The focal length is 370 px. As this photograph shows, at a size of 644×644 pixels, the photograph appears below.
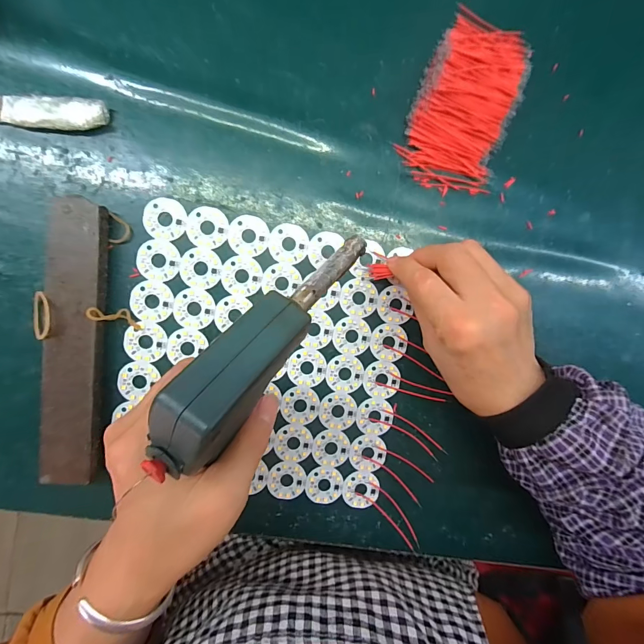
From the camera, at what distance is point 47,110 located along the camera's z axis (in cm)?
25.3

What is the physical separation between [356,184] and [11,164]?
0.250 metres

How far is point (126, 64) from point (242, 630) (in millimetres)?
384

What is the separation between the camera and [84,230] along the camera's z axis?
254mm

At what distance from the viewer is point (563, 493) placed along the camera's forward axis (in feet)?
0.810

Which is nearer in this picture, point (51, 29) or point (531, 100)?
point (51, 29)

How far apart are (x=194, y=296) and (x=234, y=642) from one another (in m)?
0.221

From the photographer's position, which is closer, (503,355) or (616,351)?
(503,355)

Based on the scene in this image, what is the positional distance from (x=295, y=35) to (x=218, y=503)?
1.051 feet

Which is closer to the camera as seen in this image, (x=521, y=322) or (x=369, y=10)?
(x=521, y=322)

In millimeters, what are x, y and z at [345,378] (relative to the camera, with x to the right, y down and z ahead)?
(19, 46, 296)

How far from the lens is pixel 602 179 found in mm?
308

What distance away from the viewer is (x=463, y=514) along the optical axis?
315 millimetres

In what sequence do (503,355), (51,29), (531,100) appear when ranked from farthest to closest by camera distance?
1. (531,100)
2. (51,29)
3. (503,355)

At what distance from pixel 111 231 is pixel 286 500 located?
0.812 feet

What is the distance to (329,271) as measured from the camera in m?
0.219

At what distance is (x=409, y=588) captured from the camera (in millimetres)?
262

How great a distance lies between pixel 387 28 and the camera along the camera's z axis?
0.919ft

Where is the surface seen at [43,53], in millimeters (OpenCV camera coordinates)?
(-195, -188, 257)

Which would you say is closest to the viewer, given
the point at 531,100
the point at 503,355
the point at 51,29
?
the point at 503,355

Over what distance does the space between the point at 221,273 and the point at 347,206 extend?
0.361 ft

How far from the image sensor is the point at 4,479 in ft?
0.878

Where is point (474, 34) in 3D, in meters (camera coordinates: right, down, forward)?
(0.116, -0.220, 0.281)
